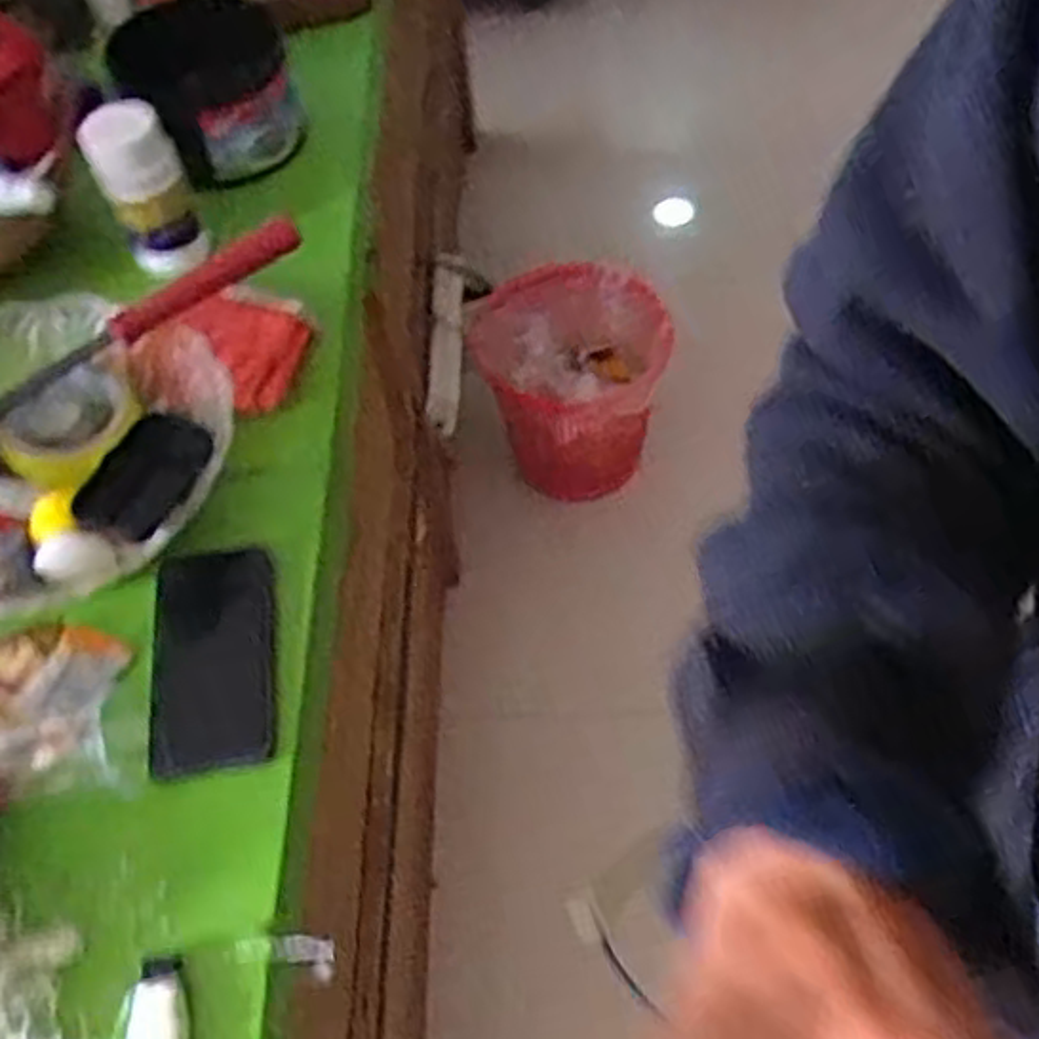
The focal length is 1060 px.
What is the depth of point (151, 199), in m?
0.83
